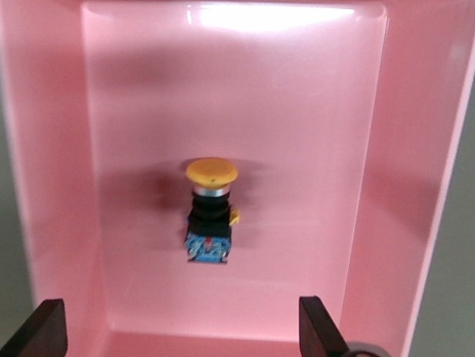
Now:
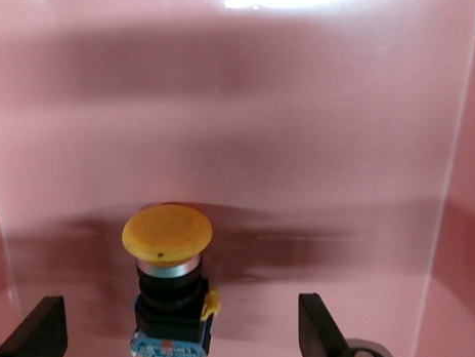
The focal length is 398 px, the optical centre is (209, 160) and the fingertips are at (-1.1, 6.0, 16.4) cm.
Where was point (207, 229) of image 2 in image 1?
[235, 169]
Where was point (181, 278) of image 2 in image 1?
[219, 197]
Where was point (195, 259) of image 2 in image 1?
[228, 186]
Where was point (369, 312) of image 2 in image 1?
[324, 226]
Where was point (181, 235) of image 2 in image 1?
[223, 170]
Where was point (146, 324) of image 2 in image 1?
[196, 228]
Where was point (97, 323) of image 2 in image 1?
[157, 237]
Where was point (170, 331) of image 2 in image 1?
[211, 231]
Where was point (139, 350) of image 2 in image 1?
[190, 245]
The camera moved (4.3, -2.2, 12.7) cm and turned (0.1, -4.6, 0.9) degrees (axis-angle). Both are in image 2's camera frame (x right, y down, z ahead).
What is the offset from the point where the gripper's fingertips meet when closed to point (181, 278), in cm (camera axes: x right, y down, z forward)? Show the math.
Match in image 1: (219, 197)
Lens distortion: small
Without the rotation = (219, 197) rotated by (-0.1, 4.6, -0.9) degrees = (252, 197)
Shift in y = 197 − 278 = -81 px
Pixels from centre = 197 − 160 = 37 px
Depth = (focal length × move down − pixels from centre × move ahead) / shift = (398 × (-2.2) − 37 × 12.7) / (-81) = (-875.6 − 469.9) / (-81) = -1345.5 / (-81) = 16.6 cm
Right of the camera = (x − centre x) × depth / focal length = (181 − 209) × 16.6 / 398 = -1.2 cm
Down from the camera = (y − centre y) × depth / focal length = (278 − 160) × 16.6 / 398 = 4.9 cm
Offset = (right, down, depth) − fingertips = (-1.2, 4.9, 16.6) − (-1.1, 6.0, 16.4) = (-0.1, -1.1, 0.2) cm
Would the fingertips close on that exact spot? yes
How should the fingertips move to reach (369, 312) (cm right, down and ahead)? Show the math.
Match in image 1: (324, 226)
Lens distortion: small
Without the rotation = (324, 226) rotated by (-0.1, 4.6, -0.9) degrees = (361, 226)
Shift in y = 226 − 312 = -86 px
Pixels from centre = 226 − 160 = 66 px
Depth = (focal length × move down − pixels from centre × move ahead) / shift = (398 × (-2.2) − 66 × 12.7) / (-86) = (-875.6 − 838.2) / (-86) = -1713.8 / (-86) = 19.9 cm
Right of the camera = (x − centre x) × depth / focal length = (369 − 209) × 19.9 / 398 = 8.0 cm
Down from the camera = (y − centre y) × depth / focal length = (312 − 160) × 19.9 / 398 = 7.6 cm
Offset = (right, down, depth) − fingertips = (8.0, 7.6, 19.9) − (-1.1, 6.0, 16.4) = (9.1, 1.6, 3.5) cm
Would the fingertips close on that exact spot? no
